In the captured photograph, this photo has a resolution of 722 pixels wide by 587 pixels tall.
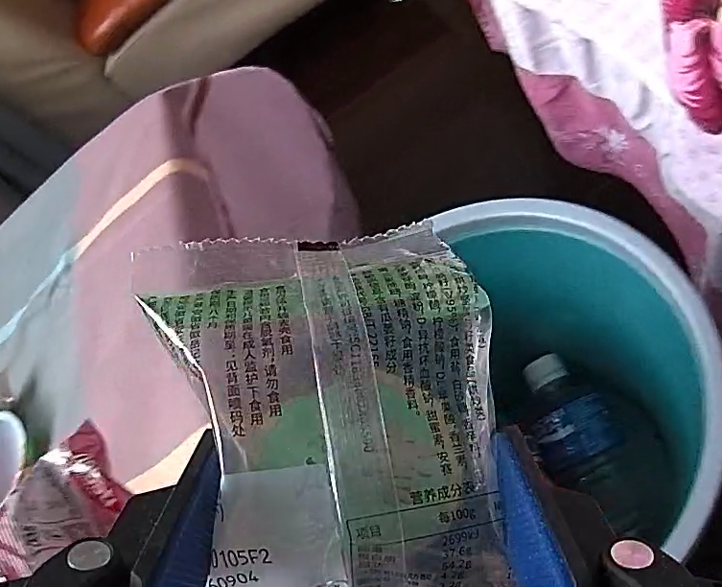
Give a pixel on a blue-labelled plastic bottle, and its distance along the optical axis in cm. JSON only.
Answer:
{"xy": [582, 434], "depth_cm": 39.1}

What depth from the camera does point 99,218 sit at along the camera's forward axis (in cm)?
41.4

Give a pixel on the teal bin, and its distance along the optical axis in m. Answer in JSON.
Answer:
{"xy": [687, 329], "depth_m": 0.241}

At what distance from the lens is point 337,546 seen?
0.106 meters

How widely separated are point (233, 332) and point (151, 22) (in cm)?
109.4

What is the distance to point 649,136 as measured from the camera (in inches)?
16.71

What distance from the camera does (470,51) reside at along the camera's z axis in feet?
3.424

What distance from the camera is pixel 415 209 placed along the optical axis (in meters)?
0.963

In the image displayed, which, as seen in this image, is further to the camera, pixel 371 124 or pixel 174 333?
pixel 371 124

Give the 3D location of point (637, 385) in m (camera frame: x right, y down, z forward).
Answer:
(0.194, 0.064, 0.379)

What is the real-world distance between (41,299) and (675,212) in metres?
0.528

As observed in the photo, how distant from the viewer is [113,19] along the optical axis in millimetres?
980

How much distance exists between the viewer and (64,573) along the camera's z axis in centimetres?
7.0

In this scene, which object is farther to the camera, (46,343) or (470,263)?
(46,343)

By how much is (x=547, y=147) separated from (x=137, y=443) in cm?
77.1

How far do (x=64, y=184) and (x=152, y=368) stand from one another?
26.2cm

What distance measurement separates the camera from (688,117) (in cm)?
26.0

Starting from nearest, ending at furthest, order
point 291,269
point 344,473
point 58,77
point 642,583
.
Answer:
point 642,583 → point 344,473 → point 291,269 → point 58,77

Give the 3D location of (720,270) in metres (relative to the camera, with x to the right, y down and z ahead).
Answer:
(0.253, -0.016, 0.360)
